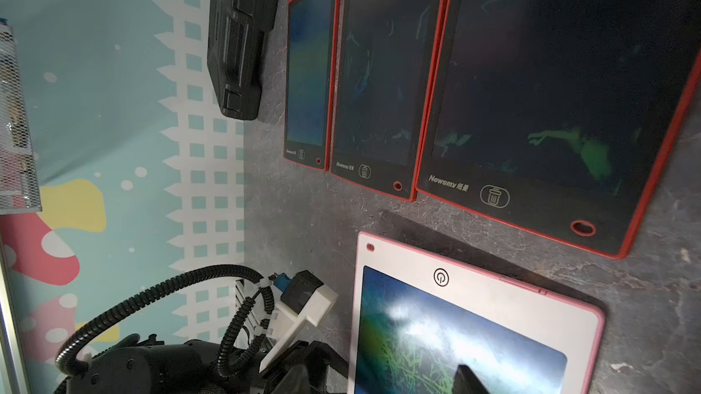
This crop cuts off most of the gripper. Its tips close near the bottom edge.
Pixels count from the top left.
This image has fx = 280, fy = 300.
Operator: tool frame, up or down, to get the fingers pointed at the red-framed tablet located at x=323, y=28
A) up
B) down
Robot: A
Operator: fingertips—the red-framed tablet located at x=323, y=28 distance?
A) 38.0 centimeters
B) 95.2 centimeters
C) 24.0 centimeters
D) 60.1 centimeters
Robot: A
